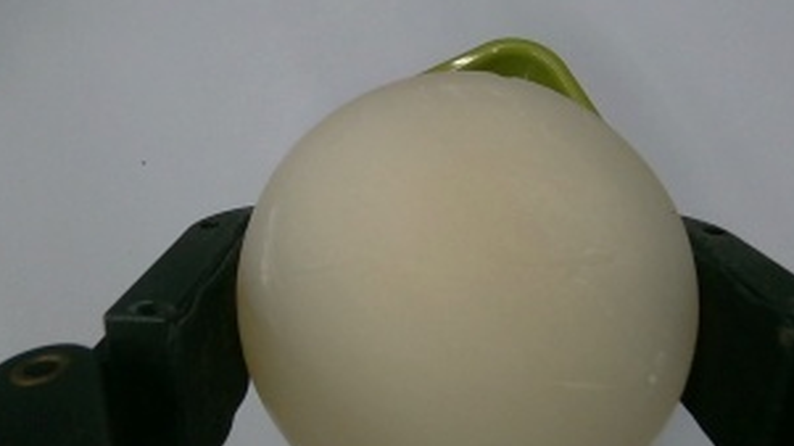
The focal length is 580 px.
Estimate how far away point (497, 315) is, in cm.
6.7
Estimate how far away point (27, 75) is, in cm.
24.9
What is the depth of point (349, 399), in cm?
7.0
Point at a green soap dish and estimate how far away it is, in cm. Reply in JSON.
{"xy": [510, 56], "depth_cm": 20.3}
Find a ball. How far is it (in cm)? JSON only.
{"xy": [468, 299], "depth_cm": 6.8}
